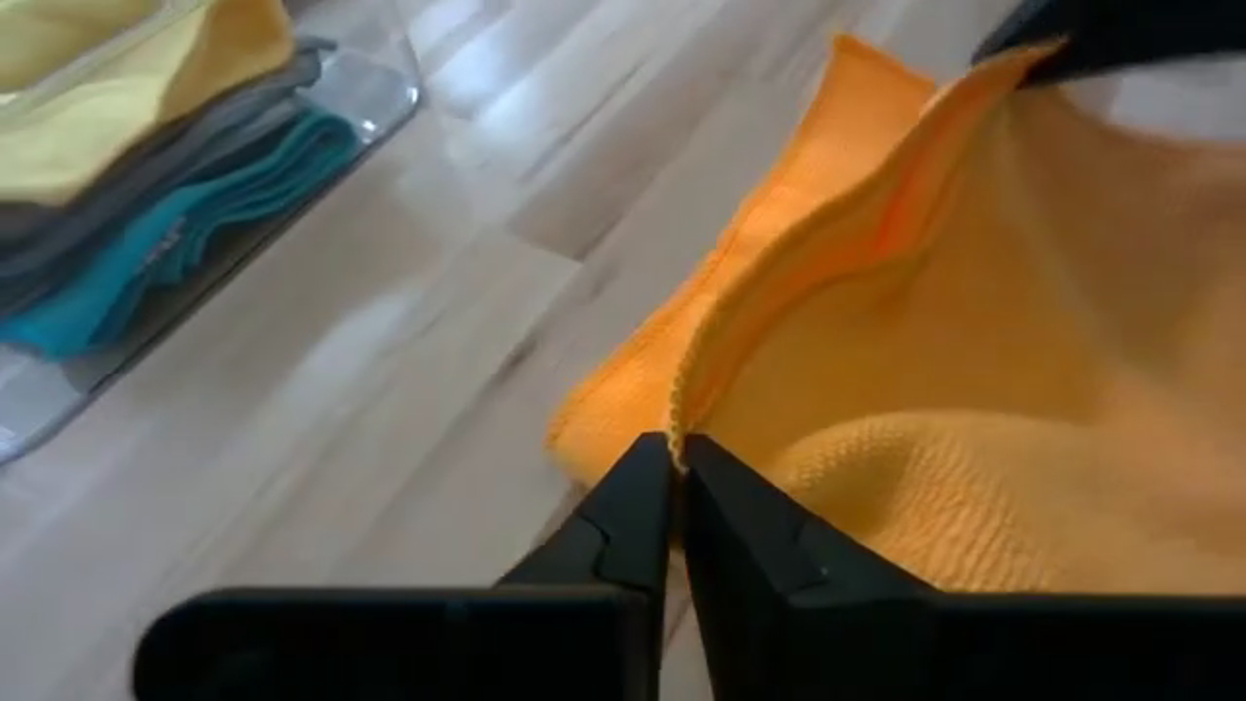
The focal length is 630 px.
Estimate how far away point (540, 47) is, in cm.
30.0
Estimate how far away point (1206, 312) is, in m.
0.174
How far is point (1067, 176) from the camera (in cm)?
20.1
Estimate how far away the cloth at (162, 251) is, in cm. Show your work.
Physical size ≈ 13.7 cm
Edges: (31, 347), (343, 120)
Apparent size = sqrt((343 - 31)^2 + (347 - 120)^2) = 386 px
Distance = focal length * physical size / apparent size = 630 * 13.7 / 386 = 22.4 cm
